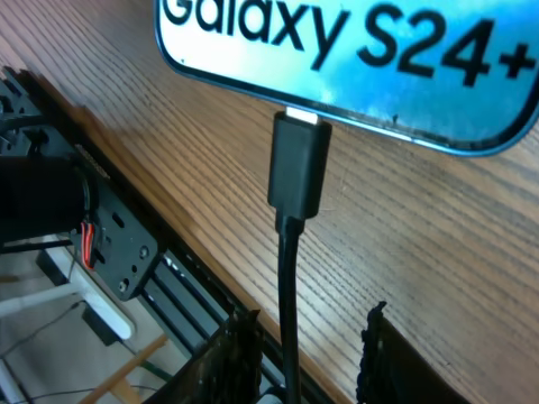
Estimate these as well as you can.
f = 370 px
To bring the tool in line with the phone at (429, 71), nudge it right.
